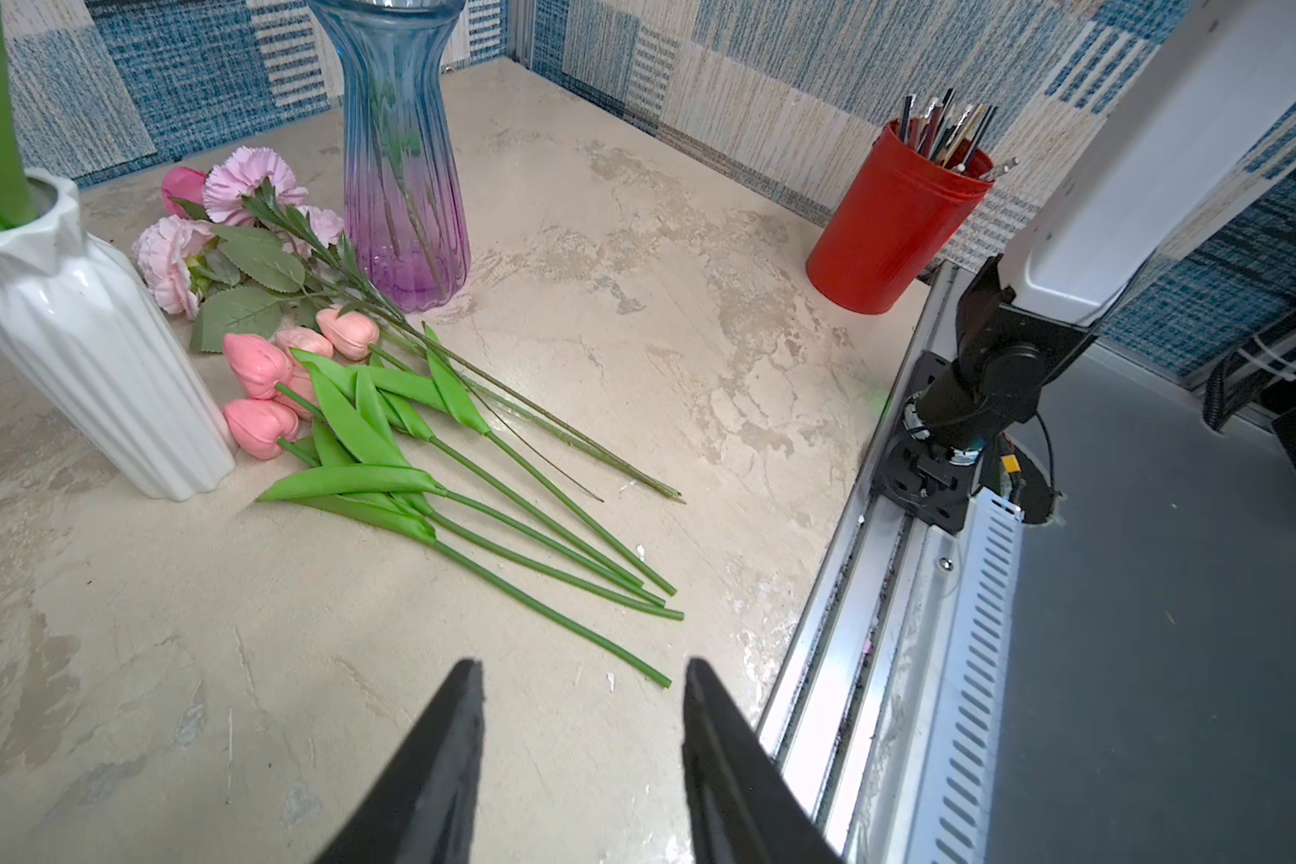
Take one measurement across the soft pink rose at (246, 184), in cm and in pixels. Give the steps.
Physical span ≈ 6.9 cm
Edge pixels: (204, 201), (289, 168)
Span in the image = √((289 − 204)² + (201 − 168)²) = 91 px
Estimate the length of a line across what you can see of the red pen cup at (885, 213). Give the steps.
Physical span ≈ 10.4 cm
Edge pixels: (848, 191), (941, 247)
Span in the image = √((941 − 848)² + (247 − 191)²) = 109 px
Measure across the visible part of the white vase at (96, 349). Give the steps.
Physical span ≈ 17.2 cm
Edge pixels: (7, 231), (204, 491)
Span in the image = √((204 − 7)² + (491 − 231)²) = 326 px
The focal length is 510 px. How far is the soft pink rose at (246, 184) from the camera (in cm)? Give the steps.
Distance from the camera = focal length × physical span ÷ span in the image = 510 × 6.9 ÷ 91 = 38.7 cm
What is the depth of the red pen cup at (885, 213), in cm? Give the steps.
Distance from the camera = focal length × physical span ÷ span in the image = 510 × 10.4 ÷ 109 = 48.7 cm
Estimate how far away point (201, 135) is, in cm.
56.6
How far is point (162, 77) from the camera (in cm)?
51.4
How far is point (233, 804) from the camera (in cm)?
24.3
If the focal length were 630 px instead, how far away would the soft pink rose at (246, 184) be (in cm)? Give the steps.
Distance from the camera = focal length × physical span ÷ span in the image = 630 × 6.9 ÷ 91 = 47.8 cm
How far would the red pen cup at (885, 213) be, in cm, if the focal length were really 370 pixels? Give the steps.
Distance from the camera = focal length × physical span ÷ span in the image = 370 × 10.4 ÷ 109 = 35.3 cm
